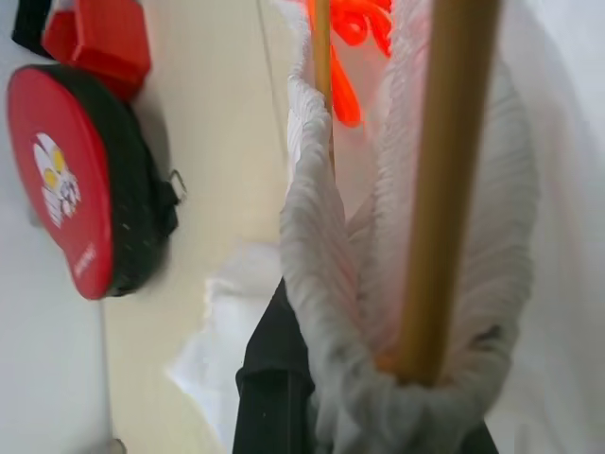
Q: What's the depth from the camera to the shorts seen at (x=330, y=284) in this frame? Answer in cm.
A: 8.4 cm.
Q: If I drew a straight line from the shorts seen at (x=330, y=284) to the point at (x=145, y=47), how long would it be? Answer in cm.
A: 44.6 cm.
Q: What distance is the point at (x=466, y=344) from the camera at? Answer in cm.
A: 8.3 cm.
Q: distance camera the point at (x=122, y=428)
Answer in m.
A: 0.481 m.
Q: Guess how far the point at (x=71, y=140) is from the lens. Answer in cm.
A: 32.8 cm.
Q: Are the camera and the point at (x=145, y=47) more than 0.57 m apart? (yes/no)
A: No.
